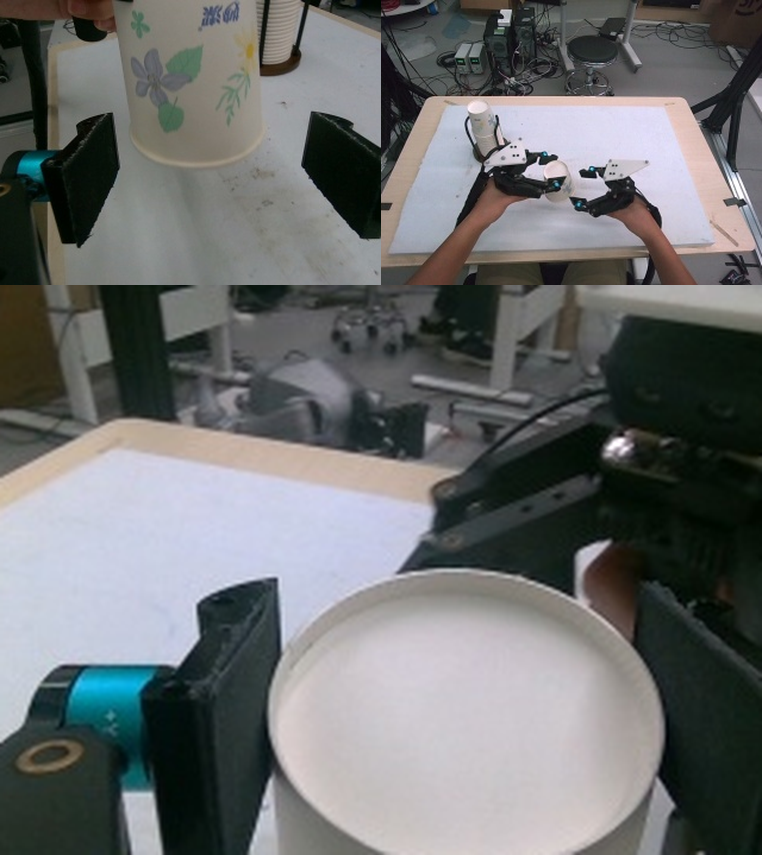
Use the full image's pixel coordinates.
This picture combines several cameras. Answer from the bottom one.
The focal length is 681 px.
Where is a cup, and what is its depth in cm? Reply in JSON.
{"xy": [460, 719], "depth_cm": 9.1}
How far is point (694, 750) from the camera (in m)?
0.088
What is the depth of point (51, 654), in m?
0.365
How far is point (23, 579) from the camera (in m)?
0.421
